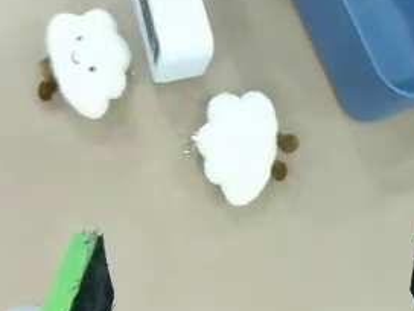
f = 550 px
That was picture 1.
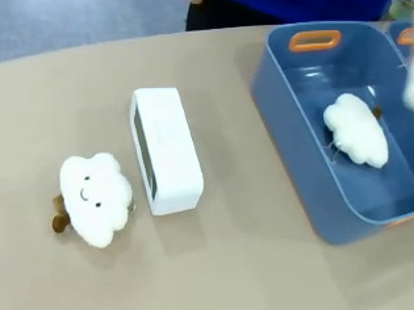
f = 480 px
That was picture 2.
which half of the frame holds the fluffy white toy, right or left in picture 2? Right.
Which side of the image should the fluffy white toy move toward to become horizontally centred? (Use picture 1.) Right.
